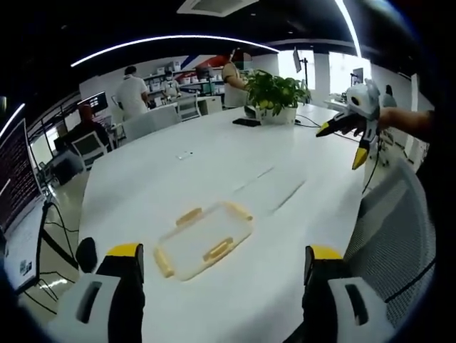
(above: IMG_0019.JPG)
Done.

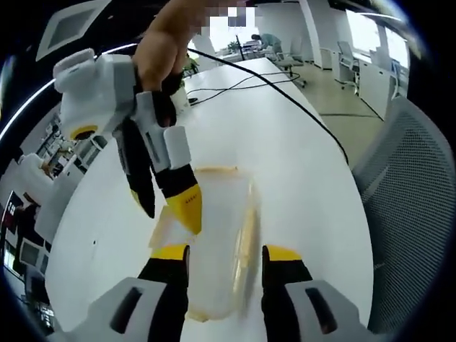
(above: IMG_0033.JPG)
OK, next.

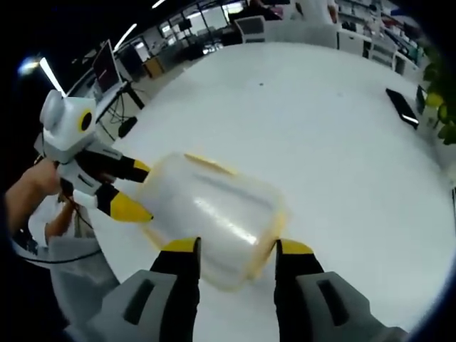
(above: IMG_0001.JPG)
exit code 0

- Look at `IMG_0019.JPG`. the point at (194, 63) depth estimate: 4731 mm
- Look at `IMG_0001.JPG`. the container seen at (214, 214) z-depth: 203 mm
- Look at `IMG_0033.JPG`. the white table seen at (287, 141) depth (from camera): 309 mm
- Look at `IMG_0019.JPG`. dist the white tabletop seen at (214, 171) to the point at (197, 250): 257 mm
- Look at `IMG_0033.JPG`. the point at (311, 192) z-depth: 216 mm
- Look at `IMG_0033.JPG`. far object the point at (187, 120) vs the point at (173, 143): The point at (187, 120)
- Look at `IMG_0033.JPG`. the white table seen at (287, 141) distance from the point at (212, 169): 169 mm
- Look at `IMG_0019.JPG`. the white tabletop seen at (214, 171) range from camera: 458 mm
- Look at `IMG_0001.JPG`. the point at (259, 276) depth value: 153 mm
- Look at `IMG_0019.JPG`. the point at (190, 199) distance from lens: 369 mm
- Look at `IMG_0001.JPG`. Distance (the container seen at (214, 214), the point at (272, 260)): 100 mm
